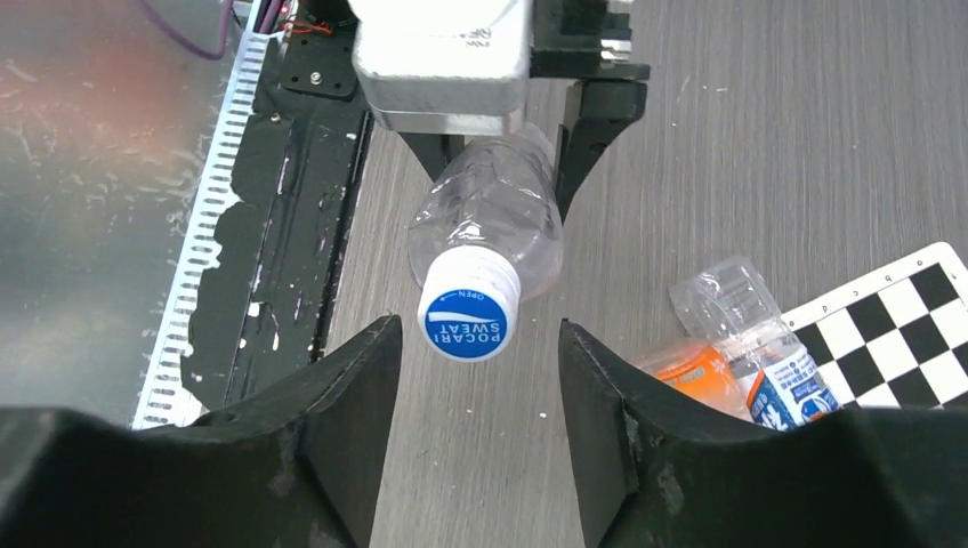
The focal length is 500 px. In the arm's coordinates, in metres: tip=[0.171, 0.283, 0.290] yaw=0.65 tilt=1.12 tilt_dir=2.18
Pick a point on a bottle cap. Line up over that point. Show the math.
Bottle cap: pixel (472, 285)
Spot straight below the gripper: (476, 331)
Offset right in the image ≈ -0.002 m
Offset up in the image ≈ 0.013 m
Image right, in the arm's axes = (cos(yaw), sin(yaw)) = (cos(0.65), sin(0.65)) = (0.796, 0.605)
Image up, in the arm's axes = (-sin(yaw), cos(yaw)) = (-0.605, 0.796)
Move = offset right × image right + offset up × image up = -0.002 × (0.796, 0.605) + 0.013 × (-0.605, 0.796) = (-0.009, 0.009) m
Target = tip + move = (0.171, 0.283) + (-0.009, 0.009) = (0.162, 0.292) m
Distance to move = √((-0.009)² + 0.009²) = 0.013 m
Lined up before moving (within 0.02 m)? 0.013 < 0.02, so yes
